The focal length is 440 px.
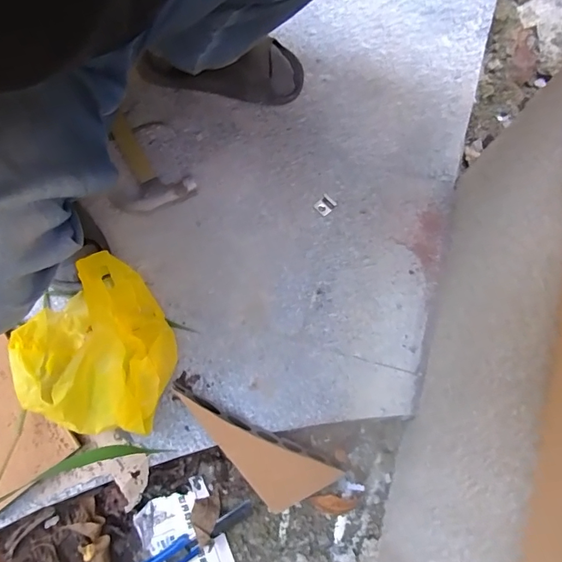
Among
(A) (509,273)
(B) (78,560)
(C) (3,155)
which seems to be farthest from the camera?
(B) (78,560)

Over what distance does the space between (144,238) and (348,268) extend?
310mm

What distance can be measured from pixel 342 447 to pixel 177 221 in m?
0.420

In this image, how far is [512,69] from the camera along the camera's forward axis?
0.844 m

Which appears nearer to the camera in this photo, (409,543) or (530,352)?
(530,352)

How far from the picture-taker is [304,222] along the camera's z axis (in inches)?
26.39

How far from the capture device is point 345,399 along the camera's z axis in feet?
1.968

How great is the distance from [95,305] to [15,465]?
0.243 metres

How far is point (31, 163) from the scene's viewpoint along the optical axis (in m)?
0.305

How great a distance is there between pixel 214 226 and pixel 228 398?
0.260m

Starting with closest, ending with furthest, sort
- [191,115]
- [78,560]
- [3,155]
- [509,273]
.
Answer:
[3,155], [509,273], [78,560], [191,115]

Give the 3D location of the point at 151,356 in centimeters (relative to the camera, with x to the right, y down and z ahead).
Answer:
(-16.1, 9.3, 52.4)

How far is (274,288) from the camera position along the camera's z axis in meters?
0.645

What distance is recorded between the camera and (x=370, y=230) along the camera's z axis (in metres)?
0.679

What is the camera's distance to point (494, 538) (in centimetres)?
36.6

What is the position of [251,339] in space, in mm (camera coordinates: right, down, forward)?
(-44, 85, 618)

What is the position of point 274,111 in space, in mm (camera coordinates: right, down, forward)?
(-14, -277, 730)

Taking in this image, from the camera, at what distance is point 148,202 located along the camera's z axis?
645mm

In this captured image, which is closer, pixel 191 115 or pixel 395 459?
pixel 395 459

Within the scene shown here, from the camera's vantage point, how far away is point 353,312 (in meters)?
0.635

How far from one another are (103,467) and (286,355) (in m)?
0.288

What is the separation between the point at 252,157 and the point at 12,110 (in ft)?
1.366
